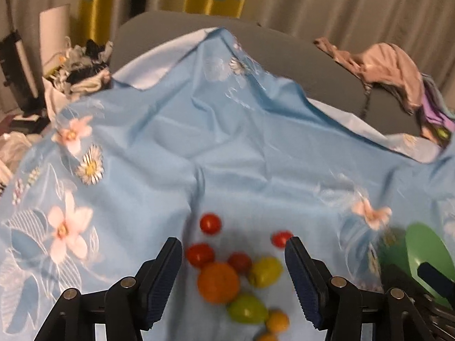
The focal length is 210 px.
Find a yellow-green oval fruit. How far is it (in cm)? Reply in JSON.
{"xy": [266, 270], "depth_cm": 21.9}
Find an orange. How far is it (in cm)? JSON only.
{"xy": [218, 283], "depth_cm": 19.1}
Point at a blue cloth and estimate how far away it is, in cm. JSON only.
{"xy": [195, 130], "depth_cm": 40.6}
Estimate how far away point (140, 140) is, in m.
0.34
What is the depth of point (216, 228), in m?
0.26
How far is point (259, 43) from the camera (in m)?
0.48
